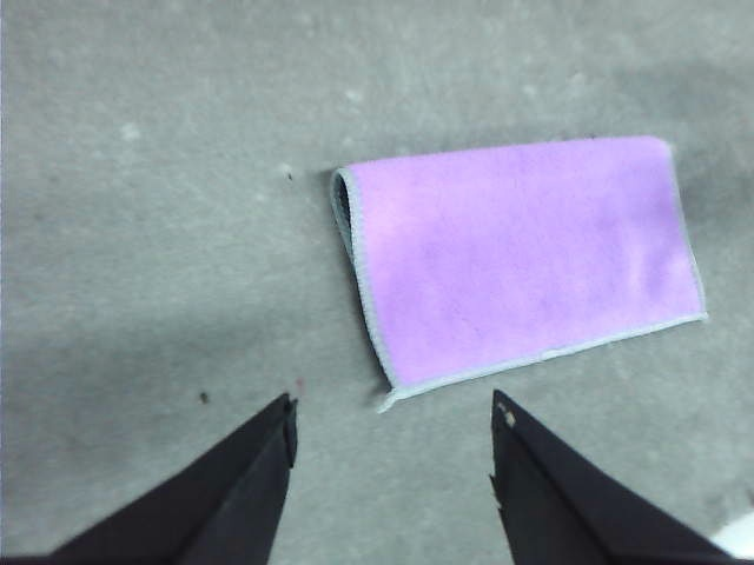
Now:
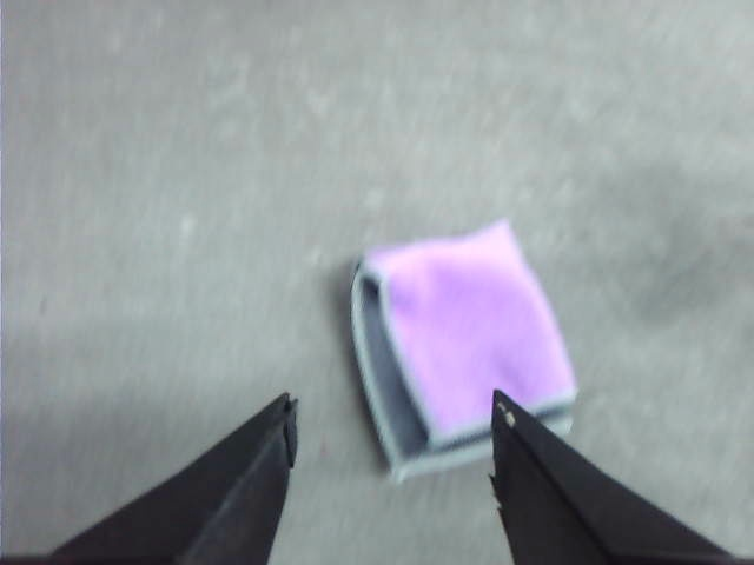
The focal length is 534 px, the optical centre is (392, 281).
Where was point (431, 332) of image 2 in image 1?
[420, 253]
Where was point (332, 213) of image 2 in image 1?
[305, 114]
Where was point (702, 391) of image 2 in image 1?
[710, 309]
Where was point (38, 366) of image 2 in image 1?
out of view
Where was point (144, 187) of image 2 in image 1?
[77, 85]
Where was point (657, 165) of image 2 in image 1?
[679, 53]
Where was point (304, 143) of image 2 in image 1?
[269, 26]
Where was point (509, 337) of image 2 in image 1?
[506, 256]
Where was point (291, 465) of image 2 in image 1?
on the gripper
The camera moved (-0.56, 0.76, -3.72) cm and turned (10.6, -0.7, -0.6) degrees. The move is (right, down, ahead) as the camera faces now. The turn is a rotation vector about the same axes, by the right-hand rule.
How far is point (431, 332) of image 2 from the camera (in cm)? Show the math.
Same point in image 1: (420, 253)
Lens distortion: small
Without the rotation = (420, 253) rotated by (-10.6, 0.7, 0.6) degrees = (427, 353)
Shift in y = 353 - 332 = 21 px
Pixels from centre = 353 - 281 = 72 px
Depth = (focal length * move down - pixels from centre * move ahead) / shift = (534 * 0.76 - 72 * (-3.72)) / 21 = (405.84 - (-267.84)) / 21 = 673.68 / 21 = 32.1 cm
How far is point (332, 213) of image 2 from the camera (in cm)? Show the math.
Same point in image 1: (305, 114)
Lens distortion: small
Without the rotation = (305, 114) rotated by (-10.6, 0.7, 0.6) degrees = (316, 217)
Shift in x = 316 - 332 = -16 px
Pixels from centre = 316 - 392 = -76 px
Depth = (focal length * move right - pixels from centre * move ahead) / shift = (534 * (-0.56) - (-76) * (-3.72)) / (-16) = (-299.04 - 282.72) / (-16) = -581.76 / (-16) = 36.4 cm
